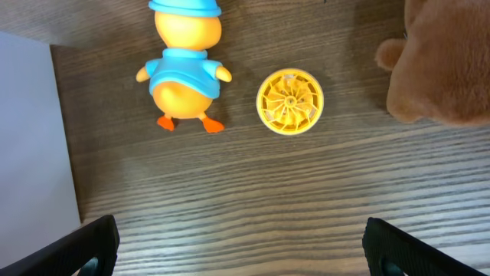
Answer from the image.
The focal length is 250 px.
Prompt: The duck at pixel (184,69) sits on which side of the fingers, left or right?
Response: left

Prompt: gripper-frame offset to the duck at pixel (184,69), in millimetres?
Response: left by 44, up by 40 and forward by 117

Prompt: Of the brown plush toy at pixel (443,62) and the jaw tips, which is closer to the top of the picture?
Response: the brown plush toy at pixel (443,62)

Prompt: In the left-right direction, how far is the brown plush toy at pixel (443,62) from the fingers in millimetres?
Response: right by 116

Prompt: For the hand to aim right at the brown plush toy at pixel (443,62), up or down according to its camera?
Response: up

